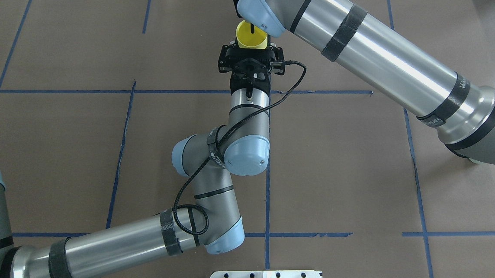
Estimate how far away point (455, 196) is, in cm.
79.2
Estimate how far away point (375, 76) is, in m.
0.402
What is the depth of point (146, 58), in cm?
93.3
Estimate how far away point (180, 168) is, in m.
0.574
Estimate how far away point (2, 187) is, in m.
0.508
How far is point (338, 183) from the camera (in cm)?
80.1
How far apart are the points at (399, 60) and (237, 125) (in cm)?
27.5
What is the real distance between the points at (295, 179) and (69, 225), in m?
0.582
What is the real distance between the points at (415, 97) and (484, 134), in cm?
9.4
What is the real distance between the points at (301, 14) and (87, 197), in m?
0.732
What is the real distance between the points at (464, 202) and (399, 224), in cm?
18.9
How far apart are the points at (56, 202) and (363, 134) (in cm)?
83.4
